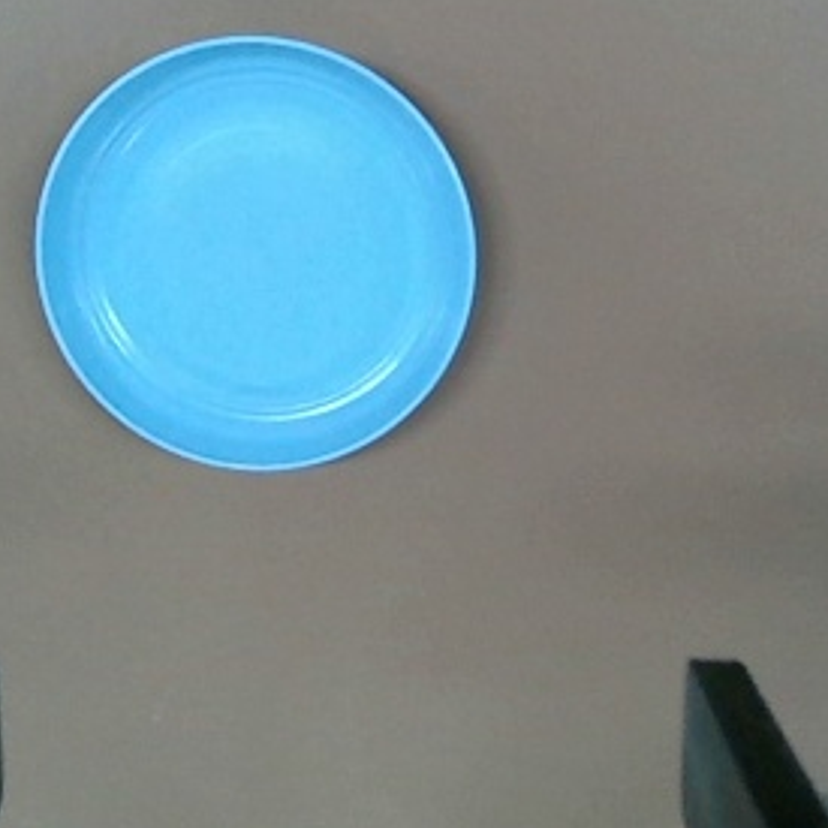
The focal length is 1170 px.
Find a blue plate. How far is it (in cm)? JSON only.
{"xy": [257, 251], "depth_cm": 54.8}
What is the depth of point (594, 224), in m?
0.547
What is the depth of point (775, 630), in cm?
58.2
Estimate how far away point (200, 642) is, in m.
0.592
